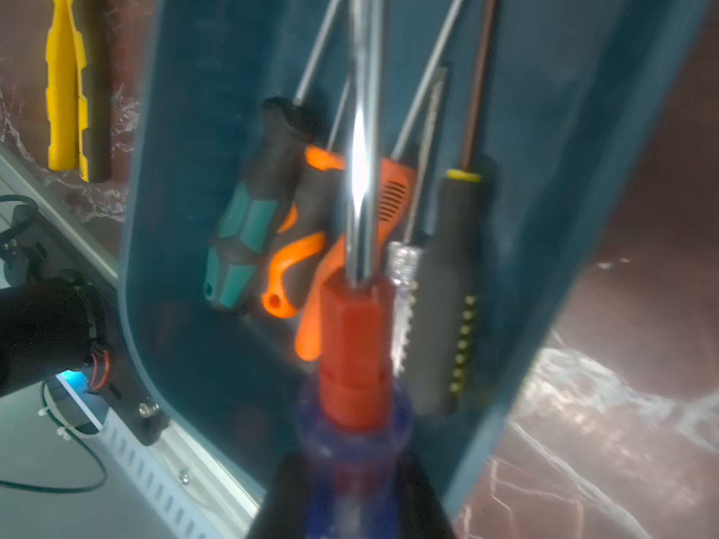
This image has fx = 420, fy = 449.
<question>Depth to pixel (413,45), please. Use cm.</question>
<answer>17.3</answer>
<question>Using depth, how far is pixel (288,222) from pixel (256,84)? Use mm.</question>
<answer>64</answer>
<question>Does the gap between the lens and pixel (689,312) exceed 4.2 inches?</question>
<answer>Yes.</answer>
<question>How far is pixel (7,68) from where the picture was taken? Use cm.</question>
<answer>31.3</answer>
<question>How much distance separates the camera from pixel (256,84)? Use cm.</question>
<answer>19.5</answer>
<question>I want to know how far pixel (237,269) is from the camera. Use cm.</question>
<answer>20.4</answer>
